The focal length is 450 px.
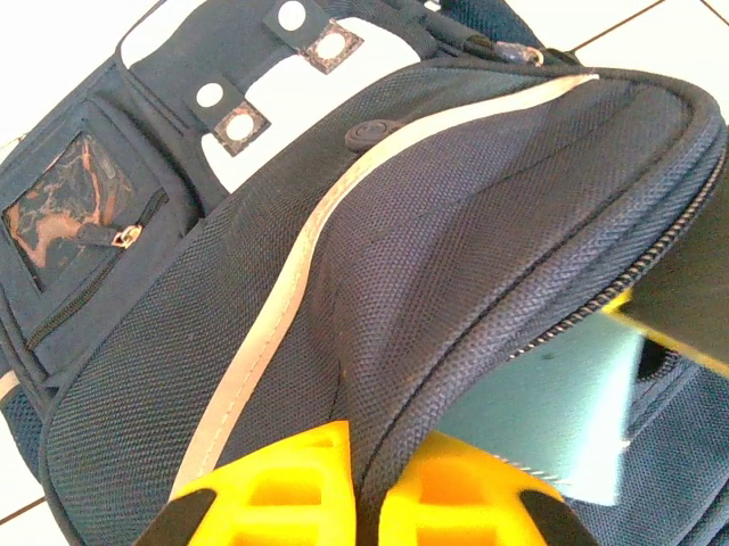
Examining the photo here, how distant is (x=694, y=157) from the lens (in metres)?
0.08

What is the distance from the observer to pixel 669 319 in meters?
0.09

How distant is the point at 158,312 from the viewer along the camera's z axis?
0.629 feet

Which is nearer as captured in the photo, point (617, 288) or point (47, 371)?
point (617, 288)

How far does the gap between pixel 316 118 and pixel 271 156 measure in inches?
1.07

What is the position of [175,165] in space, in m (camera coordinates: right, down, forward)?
(-0.096, -0.057, 0.232)

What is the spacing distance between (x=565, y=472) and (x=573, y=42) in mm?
296

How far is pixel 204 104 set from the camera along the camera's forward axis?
0.23 m

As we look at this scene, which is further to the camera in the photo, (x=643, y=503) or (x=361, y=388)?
(x=643, y=503)

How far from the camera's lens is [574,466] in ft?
0.40

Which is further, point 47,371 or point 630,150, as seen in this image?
point 47,371

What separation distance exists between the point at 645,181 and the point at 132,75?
268mm

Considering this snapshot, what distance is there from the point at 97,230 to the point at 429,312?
0.22 metres

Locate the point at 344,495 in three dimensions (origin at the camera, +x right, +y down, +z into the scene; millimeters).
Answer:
(-2, 31, 62)

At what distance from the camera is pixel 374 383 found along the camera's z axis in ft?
0.26

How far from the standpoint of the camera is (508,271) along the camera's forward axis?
78 millimetres

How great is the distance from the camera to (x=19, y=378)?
24.2 centimetres
